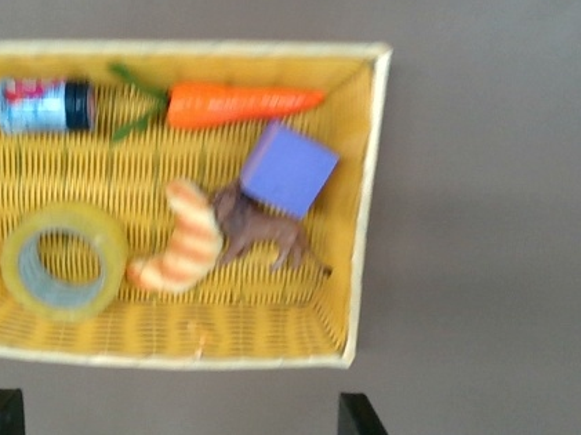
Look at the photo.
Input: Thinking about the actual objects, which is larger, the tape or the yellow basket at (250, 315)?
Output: the yellow basket
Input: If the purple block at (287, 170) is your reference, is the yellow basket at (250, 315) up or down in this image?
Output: down
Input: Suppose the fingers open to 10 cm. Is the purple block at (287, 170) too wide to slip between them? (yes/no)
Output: no
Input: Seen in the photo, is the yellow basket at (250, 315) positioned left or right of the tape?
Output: right
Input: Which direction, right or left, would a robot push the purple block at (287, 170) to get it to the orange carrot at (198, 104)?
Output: left
